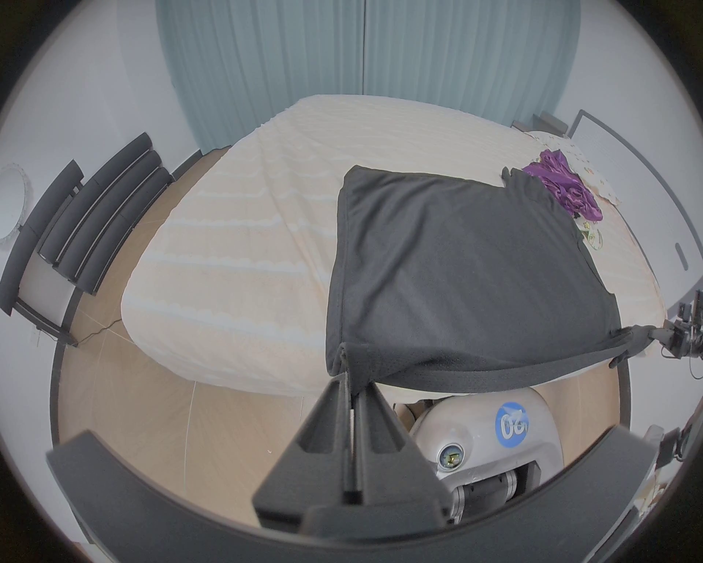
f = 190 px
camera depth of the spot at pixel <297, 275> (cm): 22.0
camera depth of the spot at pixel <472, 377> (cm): 16.3
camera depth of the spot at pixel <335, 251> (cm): 23.9
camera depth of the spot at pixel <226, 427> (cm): 44.3
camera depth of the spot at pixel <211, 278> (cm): 21.4
